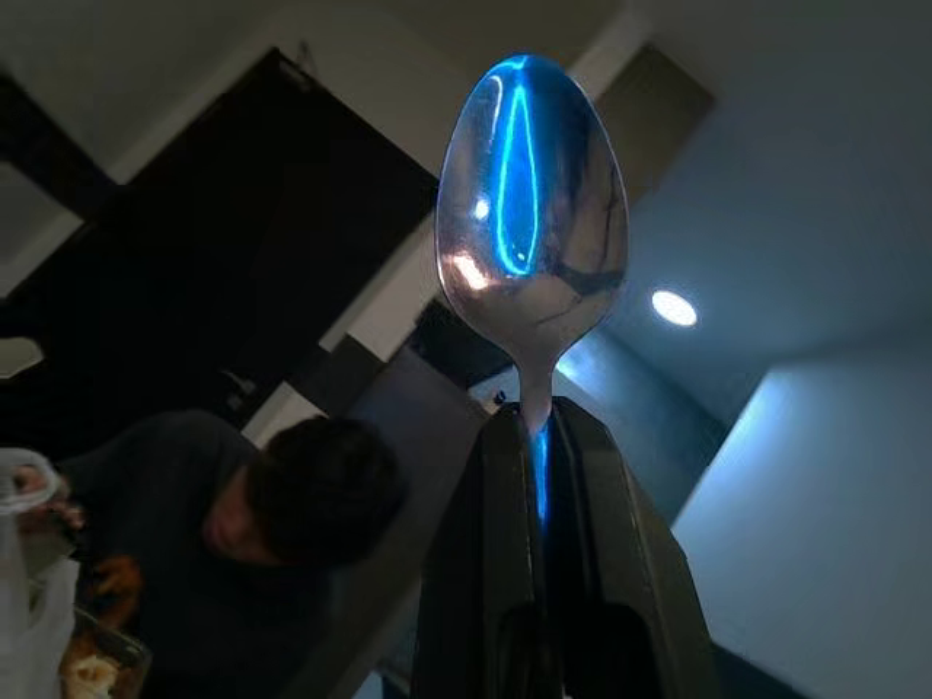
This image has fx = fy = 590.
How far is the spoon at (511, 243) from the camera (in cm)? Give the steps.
True size ~ 4.1 cm
Edge pixels: (434, 243), (628, 243)
Apparent size = 628 - 434 = 194 px
Depth = focal length * true size / apparent size = 590 * 4.1 / 194 = 12.5 cm
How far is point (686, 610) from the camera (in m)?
0.066
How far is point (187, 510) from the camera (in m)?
0.881
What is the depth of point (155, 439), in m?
0.895
